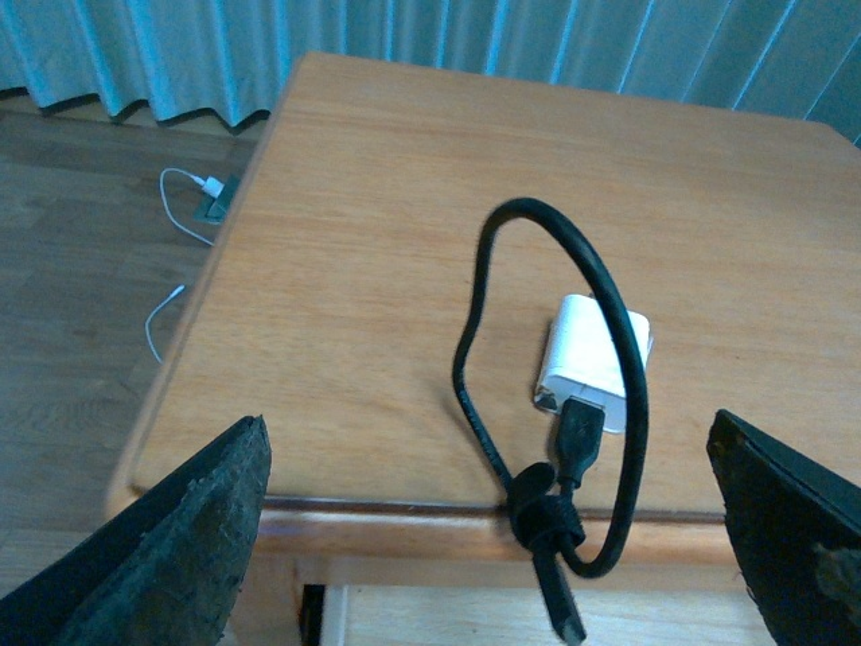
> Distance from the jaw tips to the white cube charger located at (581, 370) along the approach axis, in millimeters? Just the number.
82
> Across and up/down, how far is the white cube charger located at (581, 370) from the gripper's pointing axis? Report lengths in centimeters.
right by 4.6, then down by 3.9
